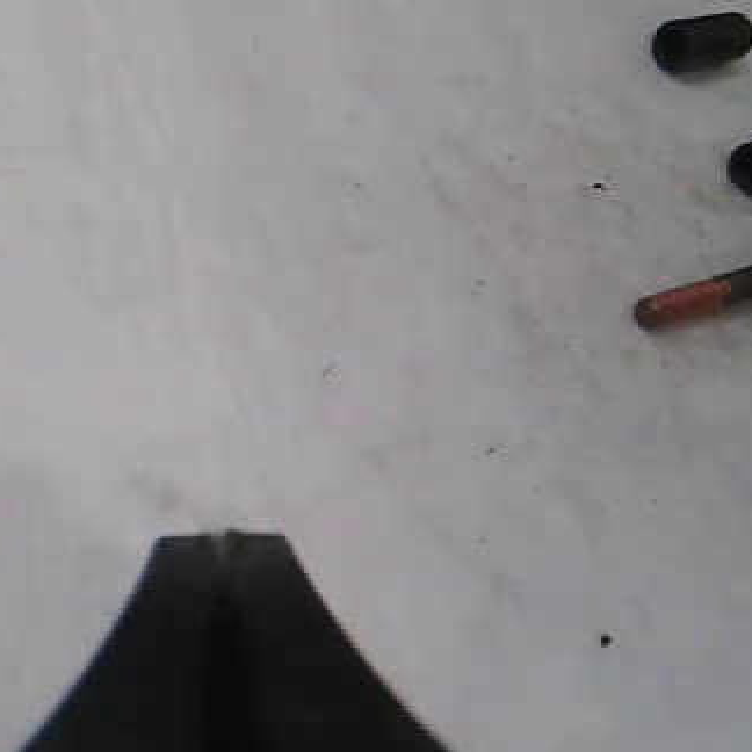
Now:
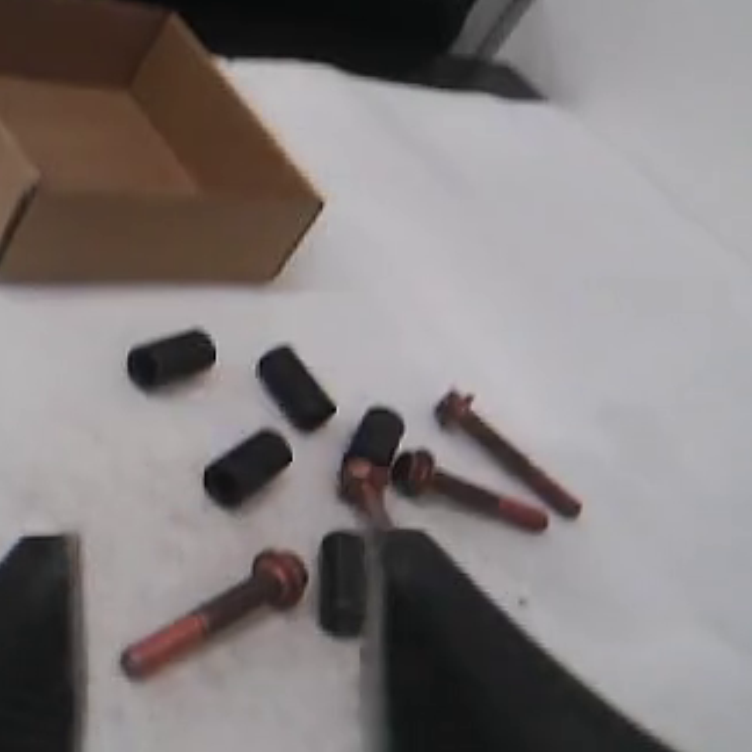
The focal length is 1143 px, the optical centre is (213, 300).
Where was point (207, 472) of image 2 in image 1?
[734, 156]
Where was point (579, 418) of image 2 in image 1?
out of view
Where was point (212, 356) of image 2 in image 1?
[747, 44]
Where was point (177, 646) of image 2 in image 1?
[697, 305]
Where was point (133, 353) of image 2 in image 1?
[663, 29]
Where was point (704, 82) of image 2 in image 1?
out of view
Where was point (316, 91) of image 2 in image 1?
out of view
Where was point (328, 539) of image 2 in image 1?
out of view
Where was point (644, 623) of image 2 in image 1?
out of view
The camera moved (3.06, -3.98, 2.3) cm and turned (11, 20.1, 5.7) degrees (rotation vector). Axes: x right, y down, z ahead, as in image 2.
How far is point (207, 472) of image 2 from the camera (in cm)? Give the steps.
Match in image 1: (734, 156)
Lens distortion: small
With the camera's turn undone = (734, 156) rotated by (-11, -20.1, -5.7) degrees = (294, 354)
Shift in y = 354 - 472 = -118 px
Pixels from centre = 354 - 300 = 54 px
Depth = (focal length * move down - pixels from centre * move ahead) / shift = (1143 * (-3.98) - 54 * 2.3) / (-118) = (-4549.14 - 124.2) / (-118) = -4673.34 / (-118) = 39.6 cm
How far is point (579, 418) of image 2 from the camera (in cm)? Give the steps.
Match in image 1: out of view, so can't triangulate
Estimated depth ~ 55.9 cm
